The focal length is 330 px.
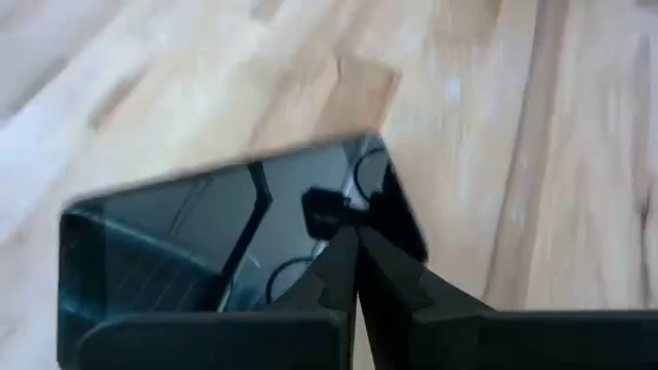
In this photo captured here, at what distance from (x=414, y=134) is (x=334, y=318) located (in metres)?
0.15

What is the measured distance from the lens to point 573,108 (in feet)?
0.60

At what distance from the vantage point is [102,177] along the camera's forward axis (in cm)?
15.5

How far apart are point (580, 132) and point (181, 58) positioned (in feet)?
0.73

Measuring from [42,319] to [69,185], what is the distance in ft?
0.19

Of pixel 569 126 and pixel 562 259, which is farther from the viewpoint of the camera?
pixel 569 126

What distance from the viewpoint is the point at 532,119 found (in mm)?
179

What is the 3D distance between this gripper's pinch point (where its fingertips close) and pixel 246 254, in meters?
0.06

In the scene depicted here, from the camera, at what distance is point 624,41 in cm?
20.5

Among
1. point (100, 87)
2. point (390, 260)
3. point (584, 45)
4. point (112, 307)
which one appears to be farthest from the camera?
point (584, 45)

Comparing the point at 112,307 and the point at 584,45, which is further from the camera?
the point at 584,45

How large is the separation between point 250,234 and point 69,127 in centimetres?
10.9

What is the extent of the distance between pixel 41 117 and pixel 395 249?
0.19 meters

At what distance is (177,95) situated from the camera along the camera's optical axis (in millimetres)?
175

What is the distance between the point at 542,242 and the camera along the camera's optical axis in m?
0.15

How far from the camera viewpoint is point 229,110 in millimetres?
173

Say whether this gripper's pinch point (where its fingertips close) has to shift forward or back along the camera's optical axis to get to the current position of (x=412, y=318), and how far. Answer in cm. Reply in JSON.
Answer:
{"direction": "back", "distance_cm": 5.1}

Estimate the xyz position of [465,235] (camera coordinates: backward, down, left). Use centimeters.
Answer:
(-15.1, 2.2, -6.2)

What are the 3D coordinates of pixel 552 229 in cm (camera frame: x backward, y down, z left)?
(-15.4, 2.0, -10.5)

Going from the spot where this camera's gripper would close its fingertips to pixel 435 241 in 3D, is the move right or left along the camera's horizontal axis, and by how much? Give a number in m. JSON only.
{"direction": "right", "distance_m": 0.038}

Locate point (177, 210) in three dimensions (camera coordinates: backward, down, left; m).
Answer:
(-0.147, 0.010, 0.067)

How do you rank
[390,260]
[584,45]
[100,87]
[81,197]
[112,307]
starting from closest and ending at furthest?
[390,260] < [112,307] < [81,197] < [100,87] < [584,45]

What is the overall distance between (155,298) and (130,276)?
15 mm

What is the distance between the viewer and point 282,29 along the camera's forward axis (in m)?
0.20

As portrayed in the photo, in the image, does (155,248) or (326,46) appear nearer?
(155,248)

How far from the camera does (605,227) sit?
6.13 inches

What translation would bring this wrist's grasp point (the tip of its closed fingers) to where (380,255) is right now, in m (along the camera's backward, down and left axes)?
(0.027, -0.002, -0.002)
